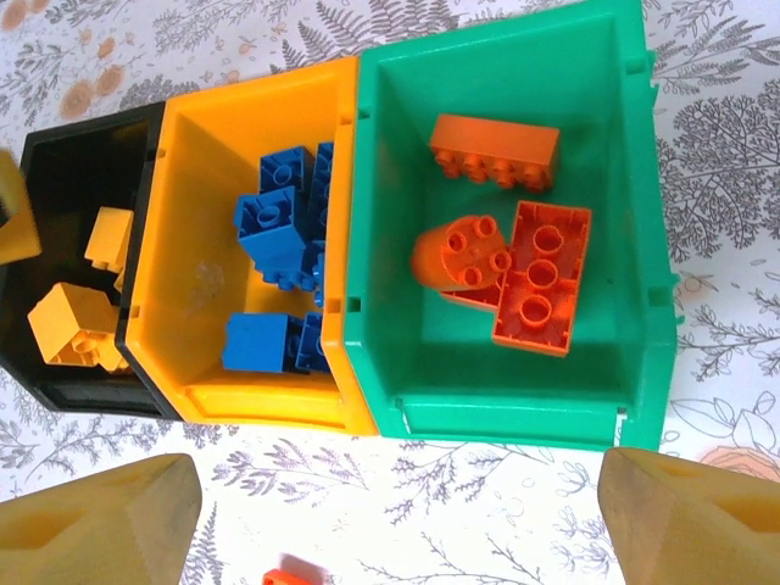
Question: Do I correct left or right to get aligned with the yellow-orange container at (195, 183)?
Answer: Left

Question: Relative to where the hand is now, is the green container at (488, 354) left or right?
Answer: Right

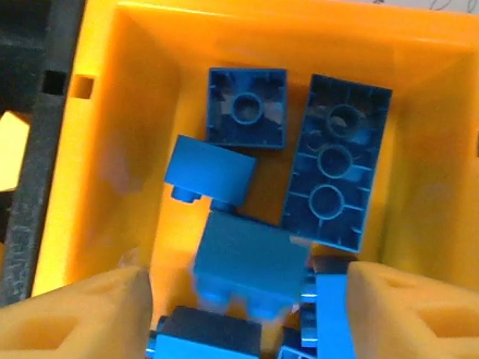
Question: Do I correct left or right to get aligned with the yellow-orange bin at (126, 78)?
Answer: Left

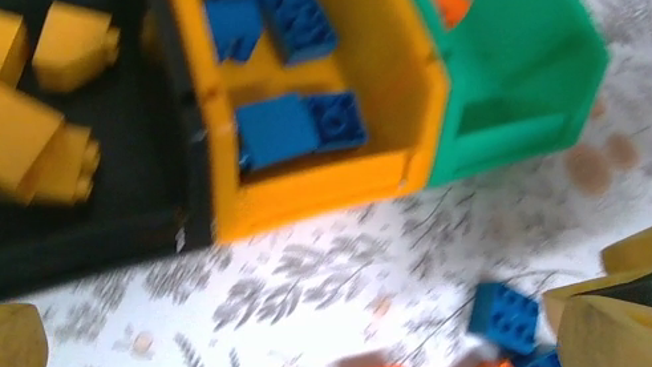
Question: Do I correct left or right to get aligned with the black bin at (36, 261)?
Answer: Left

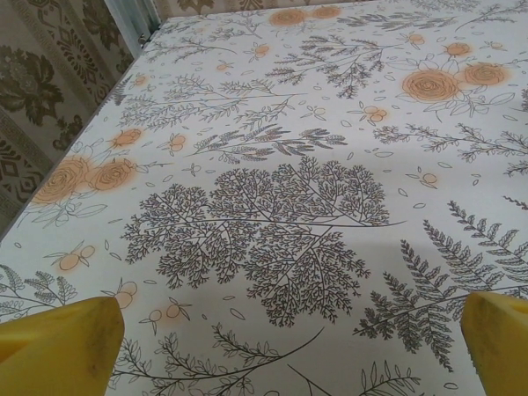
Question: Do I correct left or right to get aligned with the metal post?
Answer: Left

